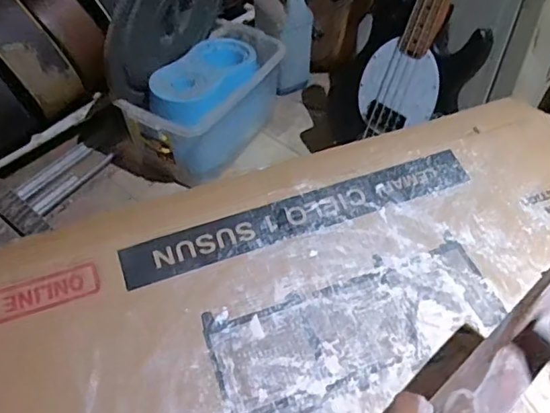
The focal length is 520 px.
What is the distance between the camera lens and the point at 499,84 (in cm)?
121.2

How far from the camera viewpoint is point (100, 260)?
0.683m

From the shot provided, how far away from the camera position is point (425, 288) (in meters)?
0.675

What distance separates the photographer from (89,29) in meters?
1.278

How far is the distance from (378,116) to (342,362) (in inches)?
26.64

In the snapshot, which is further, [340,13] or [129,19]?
[340,13]

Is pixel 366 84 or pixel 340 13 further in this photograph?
pixel 340 13

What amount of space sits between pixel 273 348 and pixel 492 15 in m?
0.904

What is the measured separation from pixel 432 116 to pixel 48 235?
29.89 inches

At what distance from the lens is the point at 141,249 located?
69.4 centimetres

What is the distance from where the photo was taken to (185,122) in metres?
1.201

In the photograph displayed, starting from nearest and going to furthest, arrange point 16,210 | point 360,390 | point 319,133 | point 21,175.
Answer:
point 360,390 → point 16,210 → point 21,175 → point 319,133

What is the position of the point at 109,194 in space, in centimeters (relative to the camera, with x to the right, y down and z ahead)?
(-40.7, -3.0, 127.6)

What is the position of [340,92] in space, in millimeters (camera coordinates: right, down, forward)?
(186, -321, 1478)

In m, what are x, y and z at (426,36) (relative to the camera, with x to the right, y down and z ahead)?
(0.297, -0.332, 1.028)

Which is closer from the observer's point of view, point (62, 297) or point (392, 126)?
point (62, 297)

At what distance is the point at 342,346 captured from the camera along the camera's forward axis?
626mm

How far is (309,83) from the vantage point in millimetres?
1518

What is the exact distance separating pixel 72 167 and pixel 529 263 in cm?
107.4

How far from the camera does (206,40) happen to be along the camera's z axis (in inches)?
52.37

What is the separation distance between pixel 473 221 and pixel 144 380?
1.579 ft

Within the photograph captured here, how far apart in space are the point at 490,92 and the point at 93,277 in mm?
995

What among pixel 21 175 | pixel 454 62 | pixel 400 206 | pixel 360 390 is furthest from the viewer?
pixel 21 175
